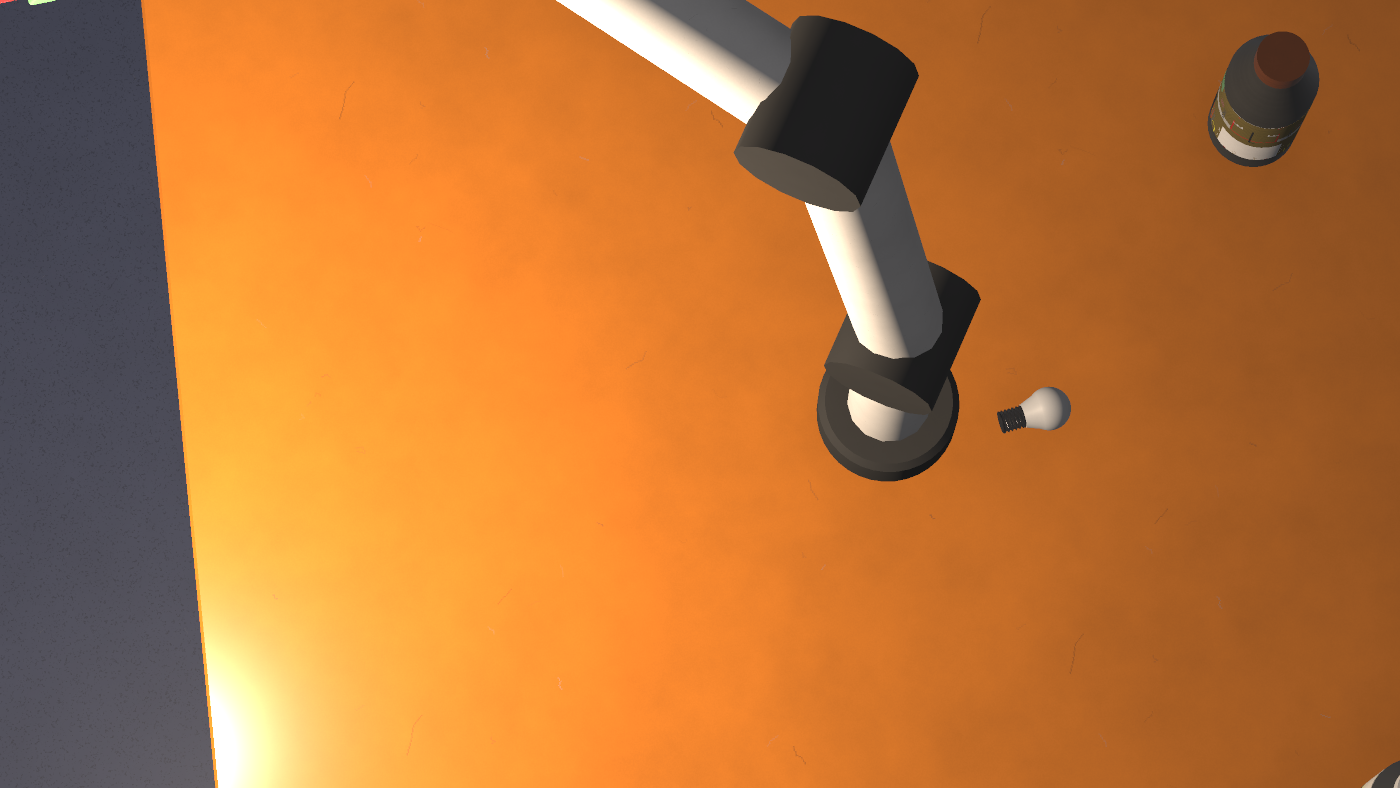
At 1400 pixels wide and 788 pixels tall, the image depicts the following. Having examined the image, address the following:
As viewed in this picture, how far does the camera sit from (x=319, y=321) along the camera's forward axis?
2247 millimetres

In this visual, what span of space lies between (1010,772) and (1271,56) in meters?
0.43

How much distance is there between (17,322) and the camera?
3106 mm

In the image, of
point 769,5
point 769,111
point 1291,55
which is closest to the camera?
point 769,111

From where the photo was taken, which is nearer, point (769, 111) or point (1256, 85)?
point (769, 111)

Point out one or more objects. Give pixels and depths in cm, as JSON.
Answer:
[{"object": "bulb", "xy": [1038, 411], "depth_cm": 220.9}]

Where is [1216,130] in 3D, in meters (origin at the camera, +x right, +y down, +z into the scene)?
(0.306, -0.156, 2.248)

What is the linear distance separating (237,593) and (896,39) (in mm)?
515

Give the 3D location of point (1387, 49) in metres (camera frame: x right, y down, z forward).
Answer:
(0.414, -0.207, 2.283)

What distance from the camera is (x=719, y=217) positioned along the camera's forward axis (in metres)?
2.26

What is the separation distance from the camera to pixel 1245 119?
7.185 feet

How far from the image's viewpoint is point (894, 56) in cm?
171.1

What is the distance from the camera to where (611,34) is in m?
1.75

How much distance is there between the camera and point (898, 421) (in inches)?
84.41

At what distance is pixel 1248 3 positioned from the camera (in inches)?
90.14

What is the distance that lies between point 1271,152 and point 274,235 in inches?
23.36

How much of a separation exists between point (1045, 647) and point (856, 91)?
58.7cm

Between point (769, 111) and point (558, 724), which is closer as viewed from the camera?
point (769, 111)
